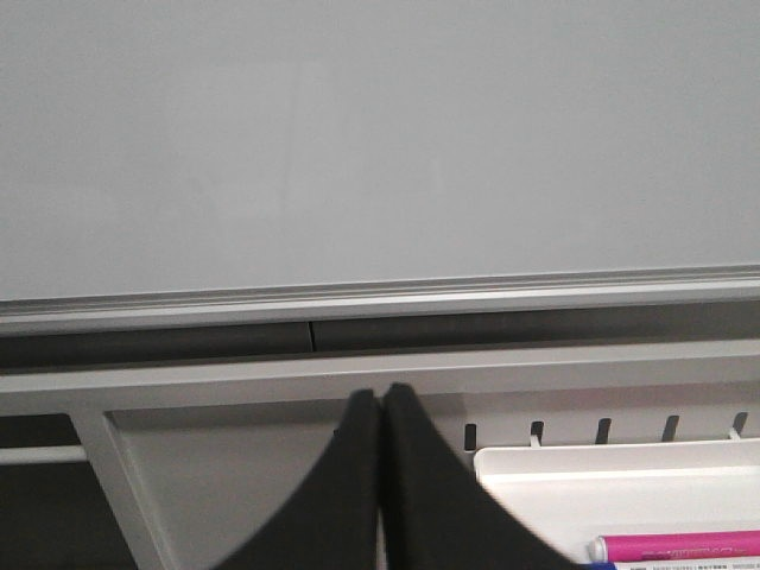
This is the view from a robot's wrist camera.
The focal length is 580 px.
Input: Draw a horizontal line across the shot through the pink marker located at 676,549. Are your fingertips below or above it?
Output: In the shot, the fingertips are above the pink marker located at 676,549.
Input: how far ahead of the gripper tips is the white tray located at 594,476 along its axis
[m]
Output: Roughly 0.201 meters.
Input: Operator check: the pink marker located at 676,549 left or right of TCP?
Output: That's right.
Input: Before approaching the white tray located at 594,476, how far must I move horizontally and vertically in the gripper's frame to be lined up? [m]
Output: The sideways and vertical offset from the gripper's axis to the white tray located at 594,476 is 0.135 meters right and 0.180 meters down.
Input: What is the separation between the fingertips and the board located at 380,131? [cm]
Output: Roughly 16.9 centimeters.
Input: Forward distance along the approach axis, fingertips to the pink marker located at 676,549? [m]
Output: It's 0.150 meters.
